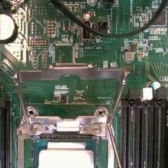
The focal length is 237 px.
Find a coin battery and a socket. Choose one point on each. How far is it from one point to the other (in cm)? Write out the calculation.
Coin battery: at (2, 26), depth ≈ 18.2 cm
Socket: at (65, 126), depth ≈ 18.1 cm
Offset across the image ≈ 9.1 cm
Depth offset = 18.2 − 18.1 = 0.1 cm
Straight-line distance = √(offset across the image² + depth offset²) = √(9.1² + 0.1²) = 9.1 cm
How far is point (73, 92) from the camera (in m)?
0.187
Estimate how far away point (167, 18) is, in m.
0.184
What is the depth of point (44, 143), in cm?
18.3
